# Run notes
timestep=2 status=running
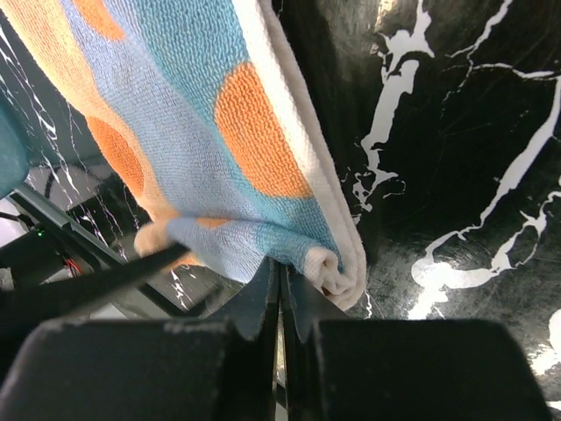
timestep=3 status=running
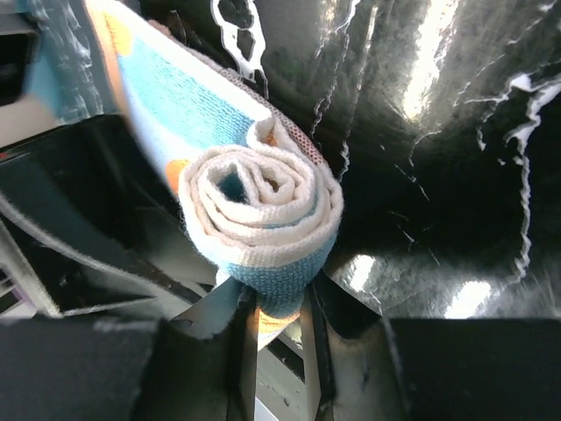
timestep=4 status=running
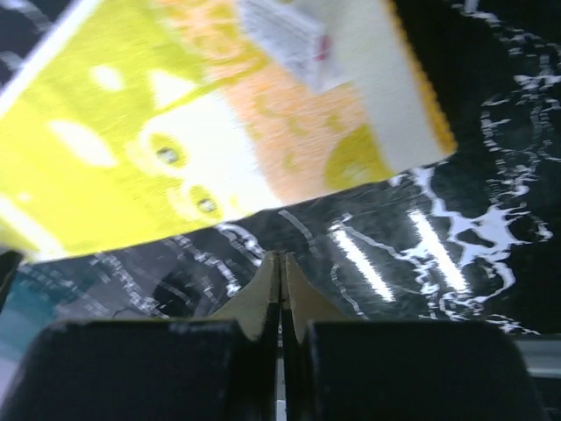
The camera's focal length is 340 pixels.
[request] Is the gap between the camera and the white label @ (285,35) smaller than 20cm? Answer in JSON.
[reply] {"answer": true}
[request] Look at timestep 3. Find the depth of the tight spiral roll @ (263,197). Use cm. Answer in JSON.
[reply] {"answer_cm": 10.0}
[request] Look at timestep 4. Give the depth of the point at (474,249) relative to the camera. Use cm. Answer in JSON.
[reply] {"answer_cm": 16.9}
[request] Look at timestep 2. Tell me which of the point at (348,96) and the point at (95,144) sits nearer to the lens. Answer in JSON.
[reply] {"answer": "point at (348,96)"}
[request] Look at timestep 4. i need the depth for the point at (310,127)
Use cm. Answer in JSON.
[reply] {"answer_cm": 13.5}
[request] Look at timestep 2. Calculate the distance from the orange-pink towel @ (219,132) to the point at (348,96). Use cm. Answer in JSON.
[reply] {"answer_cm": 4.4}
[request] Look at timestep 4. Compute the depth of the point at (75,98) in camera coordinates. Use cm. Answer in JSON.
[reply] {"answer_cm": 17.9}
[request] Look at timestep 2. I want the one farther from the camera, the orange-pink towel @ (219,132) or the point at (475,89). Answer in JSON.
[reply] {"answer": "orange-pink towel @ (219,132)"}
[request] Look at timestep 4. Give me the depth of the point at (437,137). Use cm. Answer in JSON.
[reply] {"answer_cm": 11.7}
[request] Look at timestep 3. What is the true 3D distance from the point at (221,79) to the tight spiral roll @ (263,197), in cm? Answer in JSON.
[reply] {"answer_cm": 4.7}
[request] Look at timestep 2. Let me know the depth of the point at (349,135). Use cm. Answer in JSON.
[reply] {"answer_cm": 10.5}
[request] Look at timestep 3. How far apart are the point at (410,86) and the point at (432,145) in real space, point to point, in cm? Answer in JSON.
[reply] {"answer_cm": 1.7}
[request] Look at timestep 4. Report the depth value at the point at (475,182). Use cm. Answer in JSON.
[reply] {"answer_cm": 14.3}
